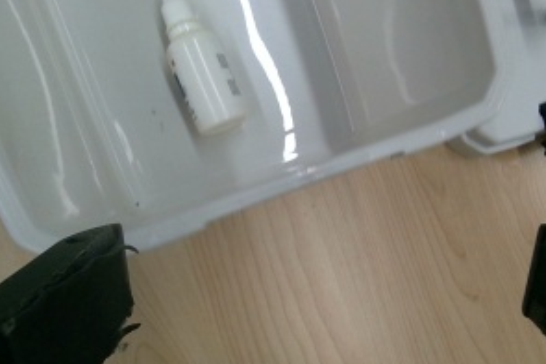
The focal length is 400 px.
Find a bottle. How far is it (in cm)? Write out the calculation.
Pixel: (200, 71)
Endpoints: (173, 71), (218, 51)
Size in pixels = √((218 − 173)² + (71 − 51)²) = 49 px
Actual size ≈ 3.1 cm
Distance = focal length × actual size / size in pixels = 400 × 3.1 / 49 = 25.3 cm
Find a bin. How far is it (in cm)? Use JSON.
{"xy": [347, 167], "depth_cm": 13.3}
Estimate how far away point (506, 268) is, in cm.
29.5
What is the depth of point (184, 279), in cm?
24.8
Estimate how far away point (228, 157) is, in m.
0.25
